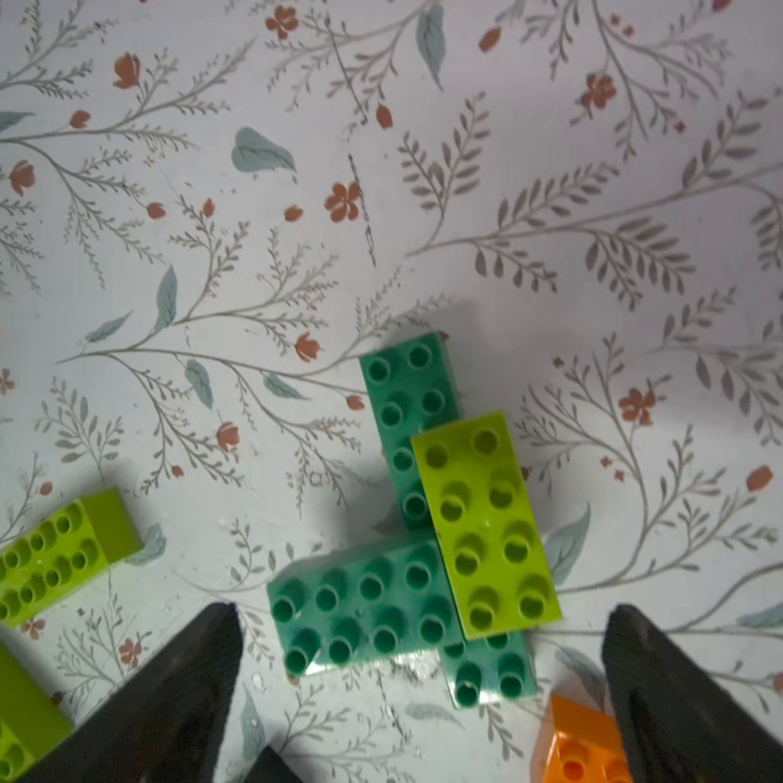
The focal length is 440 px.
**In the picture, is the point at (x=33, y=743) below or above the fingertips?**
Below.

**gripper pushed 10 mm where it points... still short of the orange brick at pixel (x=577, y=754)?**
Yes.

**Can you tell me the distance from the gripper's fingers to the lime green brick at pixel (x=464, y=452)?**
Approx. 57 mm.

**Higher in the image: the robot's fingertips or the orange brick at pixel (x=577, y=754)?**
The robot's fingertips.

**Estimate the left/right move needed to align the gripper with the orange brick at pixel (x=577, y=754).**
Right 53 mm.

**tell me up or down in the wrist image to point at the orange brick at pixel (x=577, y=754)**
Down.

